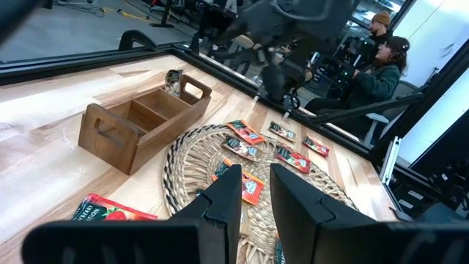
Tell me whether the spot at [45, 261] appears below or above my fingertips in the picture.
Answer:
Below.
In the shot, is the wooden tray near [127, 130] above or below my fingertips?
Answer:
Above.
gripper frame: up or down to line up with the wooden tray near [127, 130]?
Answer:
Down.
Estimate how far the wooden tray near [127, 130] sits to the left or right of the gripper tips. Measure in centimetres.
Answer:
13.3 cm left.
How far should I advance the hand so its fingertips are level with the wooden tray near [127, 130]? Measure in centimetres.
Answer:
Approximately 15.6 cm.
